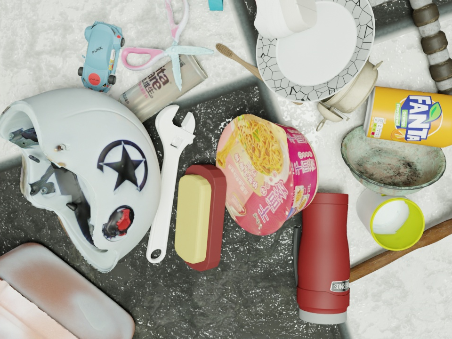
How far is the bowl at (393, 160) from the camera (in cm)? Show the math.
Edges: (340, 144), (443, 174)
Real size parallel to the image plane: about 16.6 cm
Apparent size = sqrt((443 - 340)^2 + (174 - 144)^2) = 107 px
Focal length: about 430 px
Depth = focal length * real size / apparent size = 430 * 16.6 / 107 = 66.7 cm
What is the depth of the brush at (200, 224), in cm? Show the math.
Edges: (204, 164), (195, 270)
Real size parallel to the image plane: about 17.1 cm
Apparent size = sqrt((204 - 195)^2 + (270 - 164)^2) = 106 px
Depth = focal length * real size / apparent size = 430 * 17.1 / 106 = 69.4 cm
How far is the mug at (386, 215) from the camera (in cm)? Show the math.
Edges: (358, 217), (424, 217)
Real size parallel to the image plane: about 10.5 cm
Apparent size = 424 - 358 = 66 px
Depth = focal length * real size / apparent size = 430 * 10.5 / 66 = 68.4 cm
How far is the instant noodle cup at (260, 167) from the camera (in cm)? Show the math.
Edges: (256, 116), (256, 235)
Real size parallel to the image plane: about 18.0 cm
Apparent size = 235 - 116 = 119 px
Depth = focal length * real size / apparent size = 430 * 18.0 / 119 = 65.0 cm
